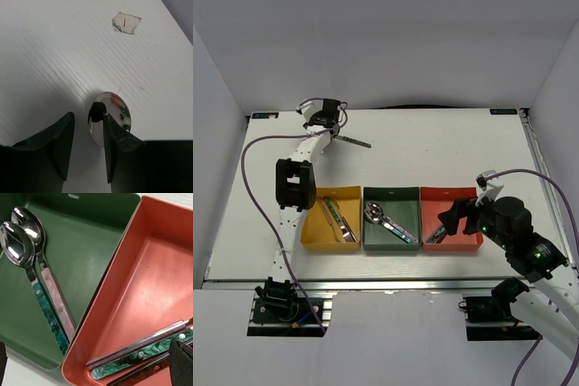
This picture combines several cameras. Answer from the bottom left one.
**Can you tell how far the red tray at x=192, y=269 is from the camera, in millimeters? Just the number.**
337

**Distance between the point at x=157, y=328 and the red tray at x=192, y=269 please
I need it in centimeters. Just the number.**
7.6

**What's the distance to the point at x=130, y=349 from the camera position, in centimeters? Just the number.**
32.0

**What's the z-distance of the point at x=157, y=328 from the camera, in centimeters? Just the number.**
32.7

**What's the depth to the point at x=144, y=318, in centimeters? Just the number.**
33.5

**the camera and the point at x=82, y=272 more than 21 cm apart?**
Yes

